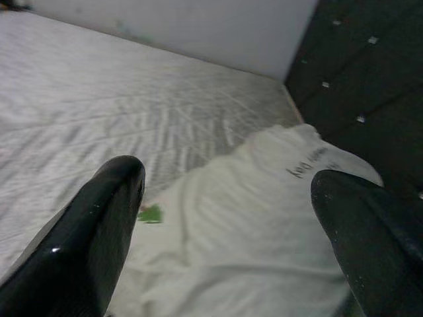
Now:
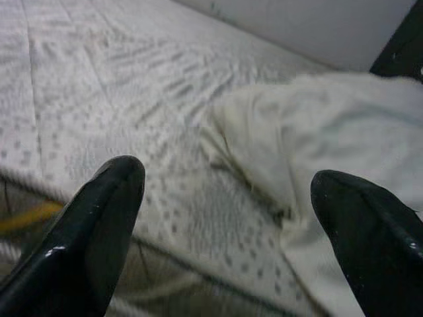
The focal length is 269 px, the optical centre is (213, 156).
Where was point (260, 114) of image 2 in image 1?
[131, 277]
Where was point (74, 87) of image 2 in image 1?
out of view
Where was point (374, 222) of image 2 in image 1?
on the gripper
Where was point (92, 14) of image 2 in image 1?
out of view
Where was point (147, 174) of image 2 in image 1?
out of view
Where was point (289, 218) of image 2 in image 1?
out of view
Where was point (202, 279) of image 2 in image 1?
out of view
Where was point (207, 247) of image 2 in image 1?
out of view
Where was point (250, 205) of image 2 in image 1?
out of view
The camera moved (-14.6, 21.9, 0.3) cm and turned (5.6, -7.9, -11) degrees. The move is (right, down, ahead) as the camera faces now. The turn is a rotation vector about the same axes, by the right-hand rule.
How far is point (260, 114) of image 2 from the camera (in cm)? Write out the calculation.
Same point in image 1: (131, 277)
Lens distortion: small
Corrected for the turn = (131, 277) rotated by (-5.6, 7.9, 11) degrees = (143, 290)
Disparity in y = 290 - 114 = 176 px
Pixels from centre = 290 - 156 = 134 px
Depth = (focal length * move down - pixels from centre * move ahead) / disparity = (269 * 21.9 - 134 * 0.3) / 176 = (5891.1 - 40.2) / 176 = 5850.9 / 176 = 33.2 cm
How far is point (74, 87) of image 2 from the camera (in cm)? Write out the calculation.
Same point in image 1: out of view, so can't triangulate
Estimated depth ~ 42.0 cm
